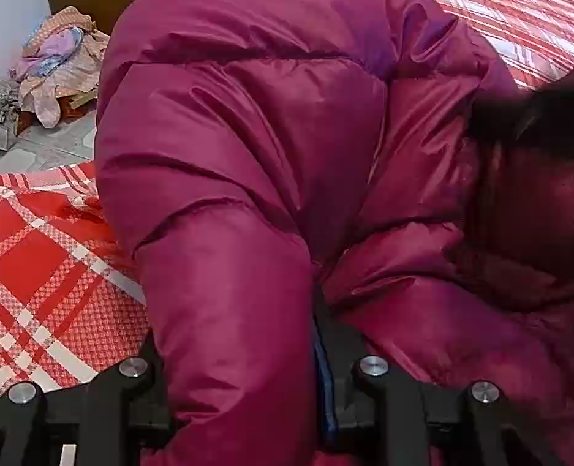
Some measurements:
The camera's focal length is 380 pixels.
magenta puffer jacket visible?
yes

